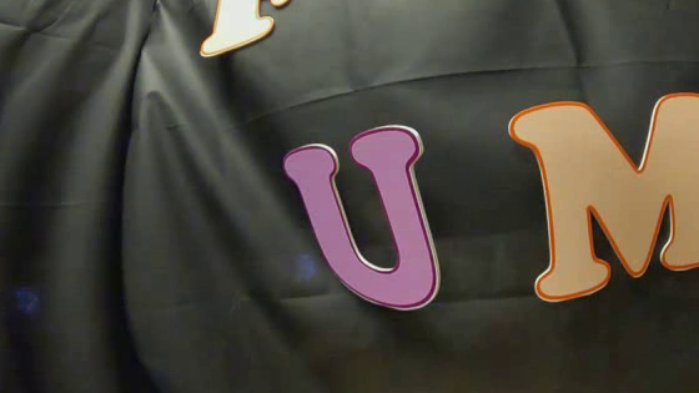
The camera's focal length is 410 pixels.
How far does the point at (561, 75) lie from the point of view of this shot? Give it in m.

0.532 m

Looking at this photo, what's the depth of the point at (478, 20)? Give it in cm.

59.5 cm

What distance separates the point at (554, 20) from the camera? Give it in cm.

54.4 cm

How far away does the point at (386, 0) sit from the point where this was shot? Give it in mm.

669 mm

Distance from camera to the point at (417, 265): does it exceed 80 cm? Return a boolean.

False

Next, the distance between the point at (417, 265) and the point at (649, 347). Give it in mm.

408 mm

